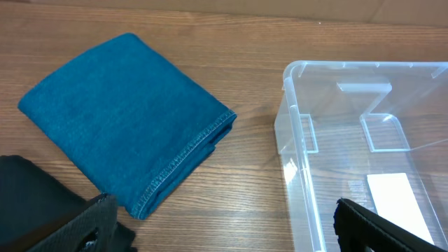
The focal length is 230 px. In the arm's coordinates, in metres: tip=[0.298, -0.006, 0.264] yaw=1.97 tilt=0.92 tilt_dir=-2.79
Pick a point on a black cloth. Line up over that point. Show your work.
Black cloth: at (28, 189)
Where the gripper would land: (212, 230)
Error right in the image ≈ -0.268 m
Error up in the image ≈ 0.049 m
Image right, in the arm's axes = (cos(yaw), sin(yaw)) = (cos(1.97), sin(1.97)) = (-0.389, 0.921)
Image up, in the arm's axes = (-sin(yaw), cos(yaw)) = (-0.921, -0.389)
Move = error right × image right + error up × image up = -0.268 × (-0.389, 0.921) + 0.049 × (-0.921, -0.389) = (0.059, -0.266) m
New position = tip + move = (0.298, -0.006) + (0.059, -0.266) = (0.357, -0.272) m
Distance to move = √(0.059² + (-0.266)²) = 0.272 m
Lined up already (within 0.02 m)? 0.272 ≥ 0.02, so no
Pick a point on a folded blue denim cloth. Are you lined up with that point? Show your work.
Folded blue denim cloth: at (119, 111)
Where the gripper would land: (212, 230)
Error right in the image ≈ -0.154 m
Error up in the image ≈ 0.167 m
Image right, in the arm's axes = (cos(yaw), sin(yaw)) = (cos(1.97), sin(1.97)) = (-0.389, 0.921)
Image up, in the arm's axes = (-sin(yaw), cos(yaw)) = (-0.921, -0.389)
Move = error right × image right + error up × image up = -0.154 × (-0.389, 0.921) + 0.167 × (-0.921, -0.389) = (-0.094, -0.207) m
New position = tip + move = (0.298, -0.006) + (-0.094, -0.207) = (0.204, -0.213) m
Distance to move = √((-0.094)² + (-0.207)²) = 0.227 m
Lined up (within 0.02 m)? 0.227 ≥ 0.02, so no
